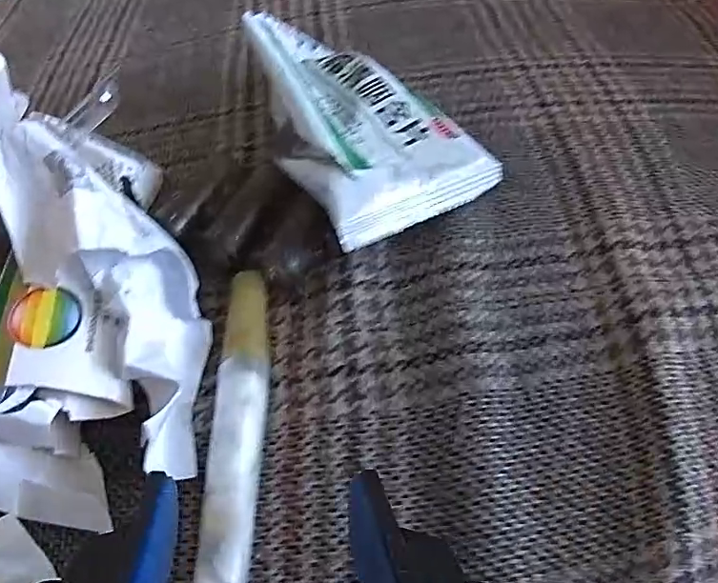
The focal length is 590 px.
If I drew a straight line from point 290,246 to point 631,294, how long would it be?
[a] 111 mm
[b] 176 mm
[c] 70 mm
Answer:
[a] 111 mm
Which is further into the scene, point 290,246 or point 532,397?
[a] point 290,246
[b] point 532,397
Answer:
[a] point 290,246
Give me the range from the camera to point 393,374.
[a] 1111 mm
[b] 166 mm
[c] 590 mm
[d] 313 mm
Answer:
[b] 166 mm
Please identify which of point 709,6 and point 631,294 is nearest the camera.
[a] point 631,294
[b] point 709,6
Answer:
[a] point 631,294
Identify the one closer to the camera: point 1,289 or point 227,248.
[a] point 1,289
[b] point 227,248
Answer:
[a] point 1,289
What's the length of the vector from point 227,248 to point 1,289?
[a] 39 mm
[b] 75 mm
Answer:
[b] 75 mm
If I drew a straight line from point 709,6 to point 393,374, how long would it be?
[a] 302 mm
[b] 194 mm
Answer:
[a] 302 mm
